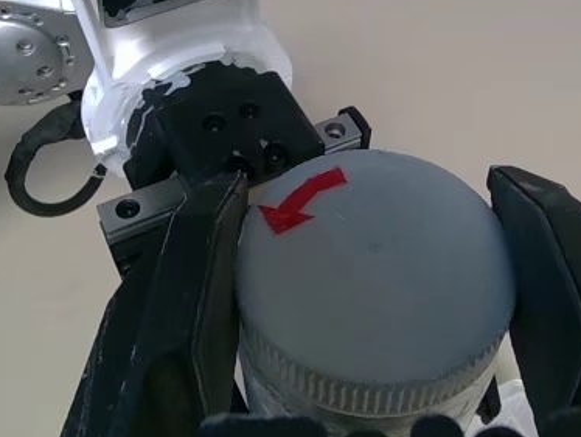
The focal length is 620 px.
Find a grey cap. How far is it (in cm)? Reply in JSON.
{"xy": [376, 266], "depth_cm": 11.2}
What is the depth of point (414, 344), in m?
0.102
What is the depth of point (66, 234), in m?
0.381
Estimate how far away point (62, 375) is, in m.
0.316
